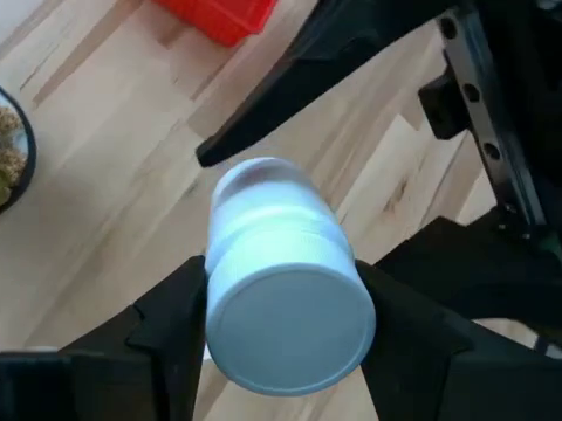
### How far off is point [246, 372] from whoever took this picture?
8.0 centimeters.

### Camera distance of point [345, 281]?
7.5 centimeters.

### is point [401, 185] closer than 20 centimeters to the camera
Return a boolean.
False

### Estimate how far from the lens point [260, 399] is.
34.0 centimeters.

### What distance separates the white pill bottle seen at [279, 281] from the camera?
7.3 centimeters.

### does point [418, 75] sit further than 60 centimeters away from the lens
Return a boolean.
False

